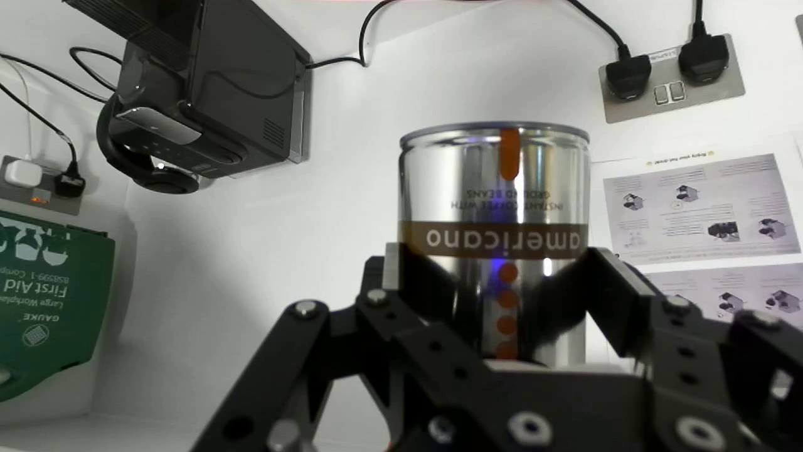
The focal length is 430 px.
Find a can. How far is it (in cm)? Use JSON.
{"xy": [492, 174], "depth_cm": 13.9}
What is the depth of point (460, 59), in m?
0.694
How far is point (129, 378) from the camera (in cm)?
89.0
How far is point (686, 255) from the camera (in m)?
0.487
